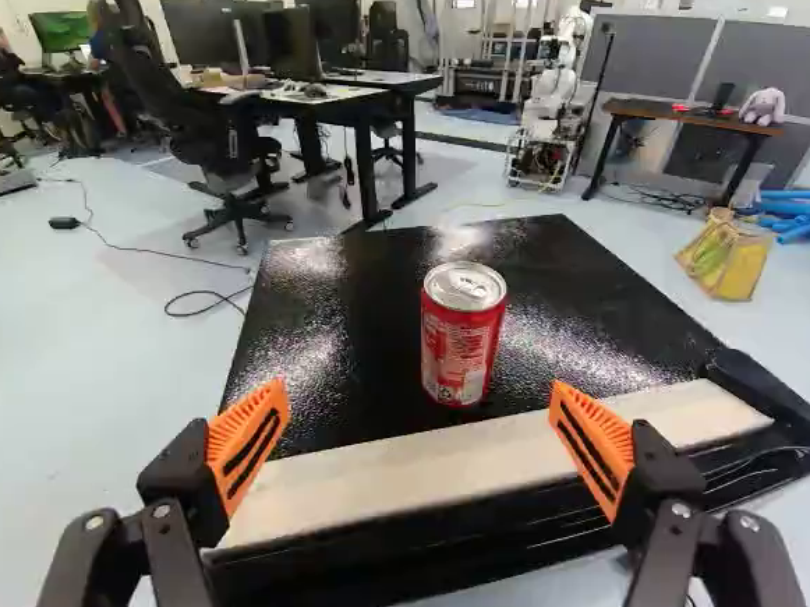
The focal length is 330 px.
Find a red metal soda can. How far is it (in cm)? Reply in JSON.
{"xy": [459, 338], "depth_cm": 21.9}
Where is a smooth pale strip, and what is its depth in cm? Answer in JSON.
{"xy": [392, 469], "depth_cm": 23.3}
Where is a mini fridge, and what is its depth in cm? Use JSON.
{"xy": [364, 304], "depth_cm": 37.7}
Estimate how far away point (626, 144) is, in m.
2.81
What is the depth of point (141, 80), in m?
1.40
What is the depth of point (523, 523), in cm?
22.1
